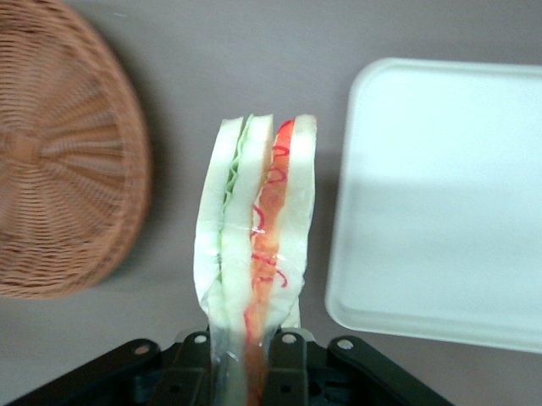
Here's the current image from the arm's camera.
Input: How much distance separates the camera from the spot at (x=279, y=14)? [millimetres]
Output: 287 millimetres
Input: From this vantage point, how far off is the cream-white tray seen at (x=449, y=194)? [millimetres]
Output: 309 millimetres
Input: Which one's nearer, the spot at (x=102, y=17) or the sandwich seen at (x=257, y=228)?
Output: the sandwich seen at (x=257, y=228)
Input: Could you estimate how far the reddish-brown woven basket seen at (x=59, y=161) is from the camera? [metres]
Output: 0.327 metres
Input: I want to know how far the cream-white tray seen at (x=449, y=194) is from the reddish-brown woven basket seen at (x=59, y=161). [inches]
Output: 15.1 inches
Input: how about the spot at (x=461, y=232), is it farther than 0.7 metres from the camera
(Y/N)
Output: N
